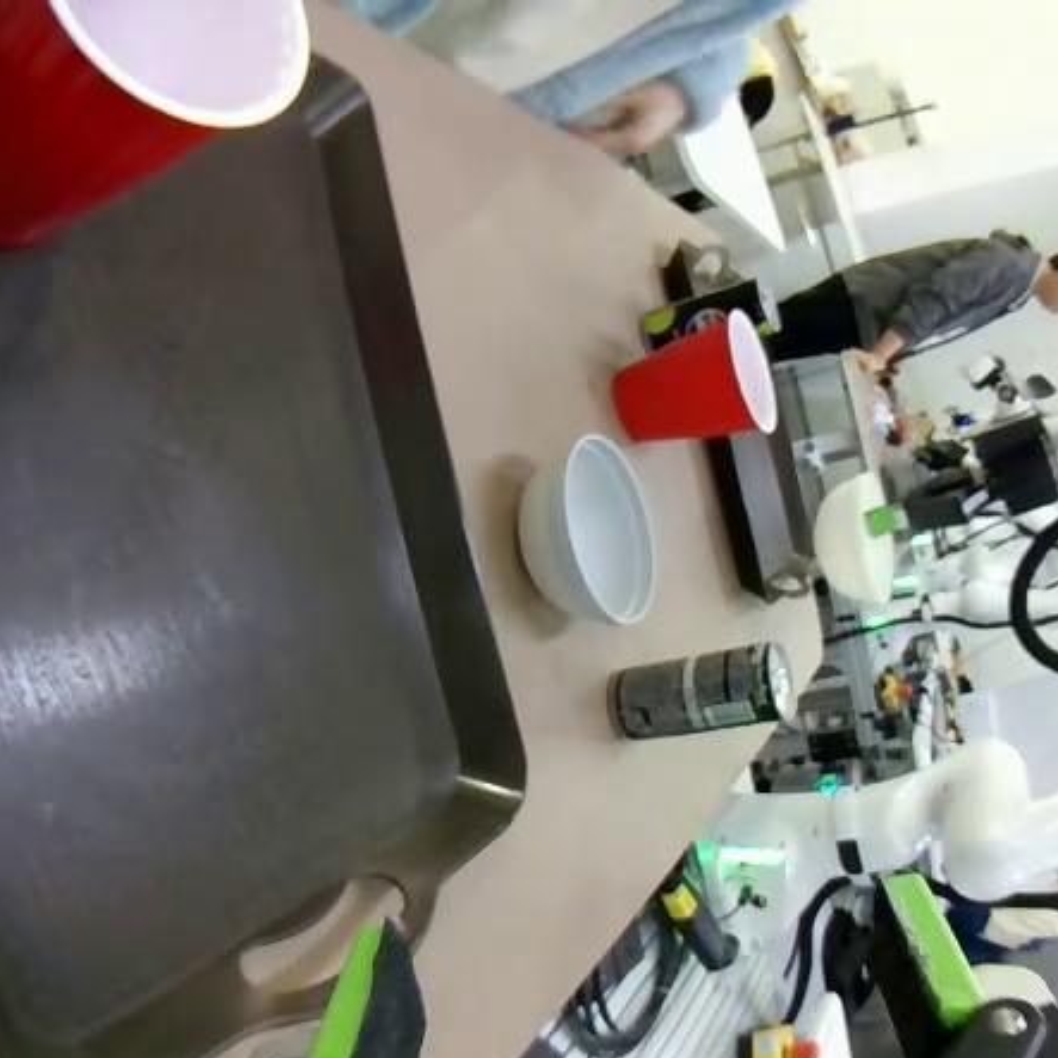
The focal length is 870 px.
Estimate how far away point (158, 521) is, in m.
0.291
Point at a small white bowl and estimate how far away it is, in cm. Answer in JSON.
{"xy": [610, 519], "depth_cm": 54.0}
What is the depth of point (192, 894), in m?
0.276
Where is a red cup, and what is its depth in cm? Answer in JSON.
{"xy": [705, 388], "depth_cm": 58.0}
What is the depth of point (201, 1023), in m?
0.251
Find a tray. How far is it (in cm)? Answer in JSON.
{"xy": [180, 674], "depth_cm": 29.0}
